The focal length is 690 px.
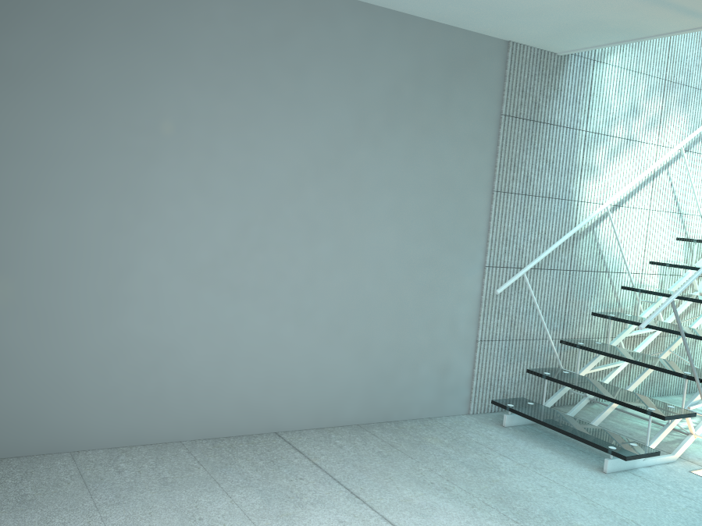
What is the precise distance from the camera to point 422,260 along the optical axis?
3503 mm

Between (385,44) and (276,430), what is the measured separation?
73.6 inches

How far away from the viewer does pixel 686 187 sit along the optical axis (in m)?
4.53

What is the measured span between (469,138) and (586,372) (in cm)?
147

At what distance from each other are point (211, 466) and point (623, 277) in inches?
111

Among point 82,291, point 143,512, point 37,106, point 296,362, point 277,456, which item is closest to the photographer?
point 143,512

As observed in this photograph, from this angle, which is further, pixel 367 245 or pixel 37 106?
pixel 367 245

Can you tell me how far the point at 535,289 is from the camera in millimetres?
3933

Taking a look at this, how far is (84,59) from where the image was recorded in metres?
2.56

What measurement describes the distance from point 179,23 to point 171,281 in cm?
104

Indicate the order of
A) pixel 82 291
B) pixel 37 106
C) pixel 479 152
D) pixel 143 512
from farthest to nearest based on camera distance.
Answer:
1. pixel 479 152
2. pixel 82 291
3. pixel 37 106
4. pixel 143 512

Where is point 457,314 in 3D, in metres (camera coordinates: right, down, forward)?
(0.56, 0.27, 3.67)

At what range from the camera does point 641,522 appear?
2.62 meters

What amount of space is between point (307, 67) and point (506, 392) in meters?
2.10

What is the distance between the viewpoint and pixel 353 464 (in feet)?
9.48

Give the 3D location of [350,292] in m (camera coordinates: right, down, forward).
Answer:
(0.00, 0.14, 3.30)

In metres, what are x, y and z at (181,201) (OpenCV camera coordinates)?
(-0.70, -0.25, 2.82)

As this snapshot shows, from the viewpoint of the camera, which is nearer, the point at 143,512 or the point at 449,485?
the point at 143,512

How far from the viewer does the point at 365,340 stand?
3.38 meters

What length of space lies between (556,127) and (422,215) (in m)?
1.03

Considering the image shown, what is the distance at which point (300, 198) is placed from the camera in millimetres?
3105

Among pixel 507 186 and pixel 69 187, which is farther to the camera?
pixel 507 186

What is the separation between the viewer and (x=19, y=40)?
2440 mm
